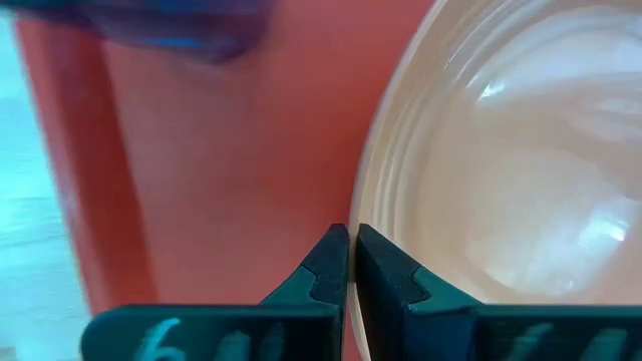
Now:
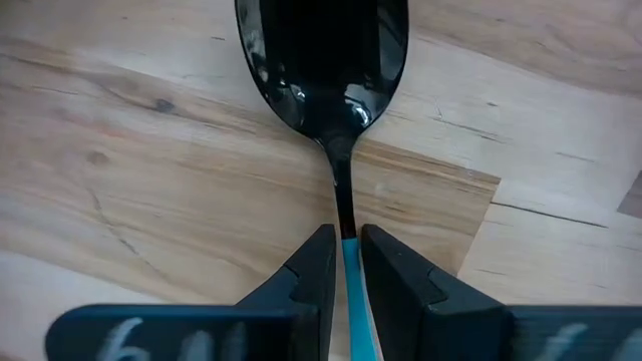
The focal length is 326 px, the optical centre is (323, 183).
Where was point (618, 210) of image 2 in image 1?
out of view
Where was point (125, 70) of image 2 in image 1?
out of view
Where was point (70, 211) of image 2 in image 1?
out of view
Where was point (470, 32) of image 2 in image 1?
out of view
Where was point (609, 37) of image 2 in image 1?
out of view
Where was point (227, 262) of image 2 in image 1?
out of view
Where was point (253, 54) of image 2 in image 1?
out of view
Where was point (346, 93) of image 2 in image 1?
out of view
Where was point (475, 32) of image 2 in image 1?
out of view
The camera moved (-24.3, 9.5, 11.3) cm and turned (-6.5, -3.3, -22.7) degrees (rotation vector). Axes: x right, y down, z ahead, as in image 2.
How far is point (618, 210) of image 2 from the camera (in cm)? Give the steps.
In image 1: out of view, so can't triangulate
Depth ≈ 10.1 cm
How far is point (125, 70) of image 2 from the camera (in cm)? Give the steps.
In image 1: out of view, so can't triangulate
Depth ≈ 9.4 cm
